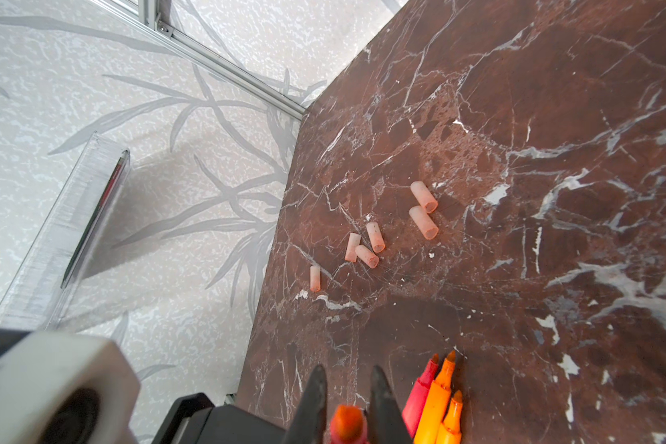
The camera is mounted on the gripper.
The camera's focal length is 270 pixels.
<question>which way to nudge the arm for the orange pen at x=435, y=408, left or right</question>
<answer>right</answer>
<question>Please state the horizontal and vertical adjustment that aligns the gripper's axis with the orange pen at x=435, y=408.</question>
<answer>7.4 centimeters to the right; 13.0 centimeters down</answer>
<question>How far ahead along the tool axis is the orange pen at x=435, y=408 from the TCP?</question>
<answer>around 6.6 centimeters</answer>
